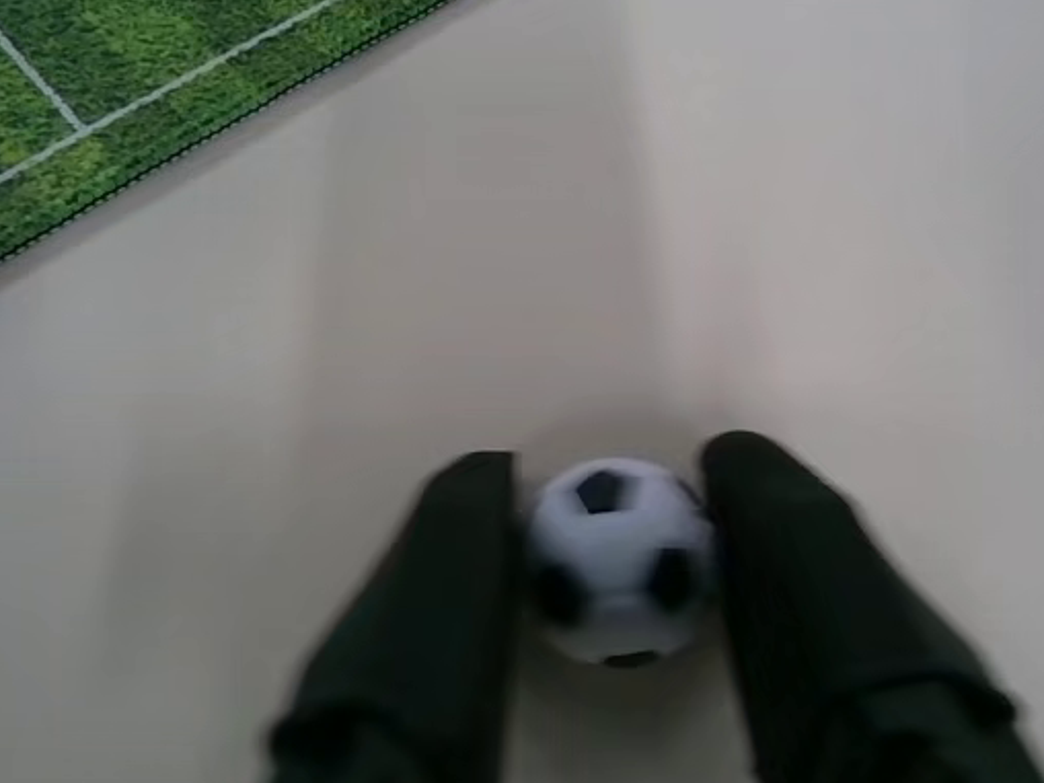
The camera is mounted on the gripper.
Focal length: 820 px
Operator: Estimate the soccer ball near (x=621, y=557)'s real width, not how big it looks in the image. Answer in mm. Tell me briefly.
Robot: The width of the soccer ball near (x=621, y=557) is 19mm.
Operator: What's the distance to the soccer ball near (x=621, y=557) from the camera position (mm)? Tell me briefly.
Robot: The scene depth at the soccer ball near (x=621, y=557) is 80mm.
